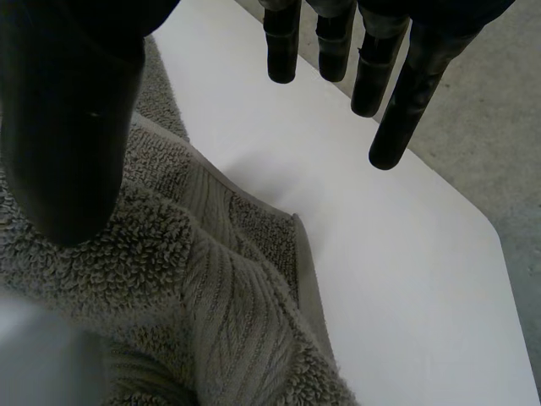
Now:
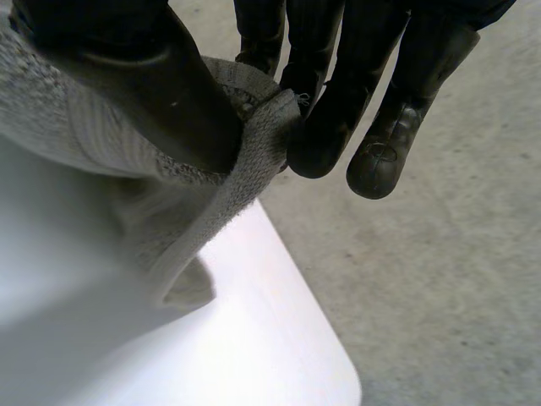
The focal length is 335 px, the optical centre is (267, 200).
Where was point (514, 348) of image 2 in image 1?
out of view
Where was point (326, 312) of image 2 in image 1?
[427, 160]
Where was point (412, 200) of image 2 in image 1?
out of view
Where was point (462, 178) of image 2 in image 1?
out of view
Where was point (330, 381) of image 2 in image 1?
[460, 224]
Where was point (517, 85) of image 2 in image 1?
out of view
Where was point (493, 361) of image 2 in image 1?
out of view
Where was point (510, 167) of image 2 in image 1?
out of view
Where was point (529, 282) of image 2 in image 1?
out of view
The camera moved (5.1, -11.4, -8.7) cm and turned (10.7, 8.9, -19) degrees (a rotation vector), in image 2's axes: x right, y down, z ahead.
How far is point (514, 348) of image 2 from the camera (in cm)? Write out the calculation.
Same point in image 1: out of view, so can't triangulate
Depth ≈ 56.0 cm
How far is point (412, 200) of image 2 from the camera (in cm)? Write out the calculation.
Same point in image 1: out of view, so can't triangulate
Depth ≈ 60.0 cm
